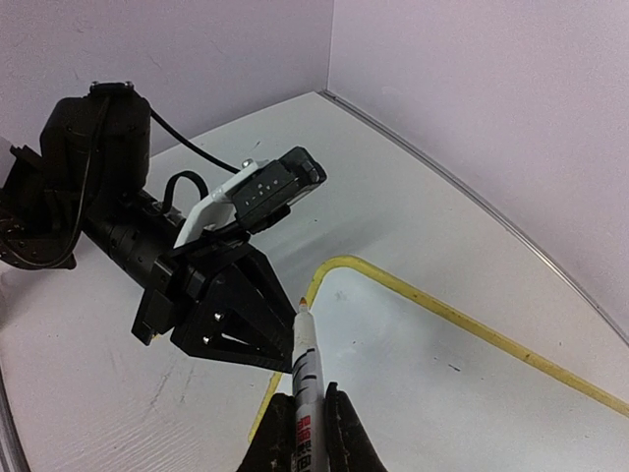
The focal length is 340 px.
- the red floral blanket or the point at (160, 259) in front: no red floral blanket in view
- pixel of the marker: (304, 355)
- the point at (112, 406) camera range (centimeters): 28.7
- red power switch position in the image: not visible
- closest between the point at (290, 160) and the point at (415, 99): point at (290, 160)
